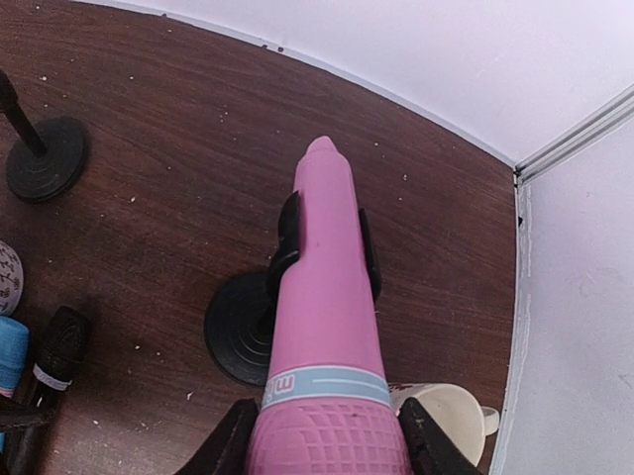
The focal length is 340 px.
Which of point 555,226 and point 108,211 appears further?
point 555,226

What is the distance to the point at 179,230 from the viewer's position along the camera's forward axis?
32.3 centimetres

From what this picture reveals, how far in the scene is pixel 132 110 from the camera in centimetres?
34.6

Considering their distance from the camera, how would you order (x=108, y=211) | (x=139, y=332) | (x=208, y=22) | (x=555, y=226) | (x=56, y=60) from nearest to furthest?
(x=139, y=332) < (x=108, y=211) < (x=56, y=60) < (x=208, y=22) < (x=555, y=226)

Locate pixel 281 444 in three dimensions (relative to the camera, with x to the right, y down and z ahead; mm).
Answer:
(-9, 49, 68)

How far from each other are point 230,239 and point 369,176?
0.191 metres

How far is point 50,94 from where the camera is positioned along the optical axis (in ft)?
1.028

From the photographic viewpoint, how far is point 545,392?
375 mm

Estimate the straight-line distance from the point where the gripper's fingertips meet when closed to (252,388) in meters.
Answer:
0.234

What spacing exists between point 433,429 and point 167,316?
0.283 m

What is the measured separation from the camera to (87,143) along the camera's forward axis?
31.4cm

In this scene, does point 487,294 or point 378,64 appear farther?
point 378,64

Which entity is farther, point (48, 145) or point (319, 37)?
point (319, 37)

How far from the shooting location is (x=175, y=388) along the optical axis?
272 mm

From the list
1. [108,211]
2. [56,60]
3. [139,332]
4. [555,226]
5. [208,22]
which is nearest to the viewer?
[139,332]

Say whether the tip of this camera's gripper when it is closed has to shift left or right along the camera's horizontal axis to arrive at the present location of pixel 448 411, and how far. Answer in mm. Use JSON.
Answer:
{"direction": "right", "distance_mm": 99}

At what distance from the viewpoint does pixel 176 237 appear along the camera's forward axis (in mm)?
319

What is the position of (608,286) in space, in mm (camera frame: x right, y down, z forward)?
(392, 71, 340)

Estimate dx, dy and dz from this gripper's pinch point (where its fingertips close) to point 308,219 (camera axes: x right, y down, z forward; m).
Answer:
(-0.007, -0.061, 0.037)

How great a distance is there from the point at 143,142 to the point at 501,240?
0.509 m

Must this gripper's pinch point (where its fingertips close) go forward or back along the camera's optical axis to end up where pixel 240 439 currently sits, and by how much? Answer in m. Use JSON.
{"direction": "back", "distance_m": 0.017}

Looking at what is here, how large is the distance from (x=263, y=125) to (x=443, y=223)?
26.7 cm

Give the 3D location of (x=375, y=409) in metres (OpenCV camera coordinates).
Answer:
(0.014, 0.044, 0.077)

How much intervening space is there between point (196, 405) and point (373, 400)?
10.30 inches

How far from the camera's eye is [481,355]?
387mm

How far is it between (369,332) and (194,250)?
264 millimetres

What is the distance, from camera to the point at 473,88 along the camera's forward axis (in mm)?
448
